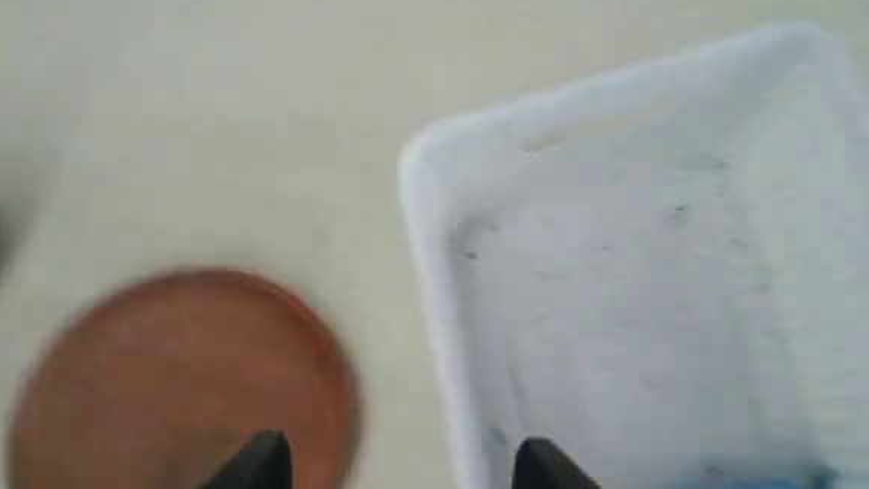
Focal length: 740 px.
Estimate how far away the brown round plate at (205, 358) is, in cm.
34.8
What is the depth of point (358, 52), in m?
0.365
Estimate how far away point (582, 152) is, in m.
0.286
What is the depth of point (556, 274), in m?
0.322
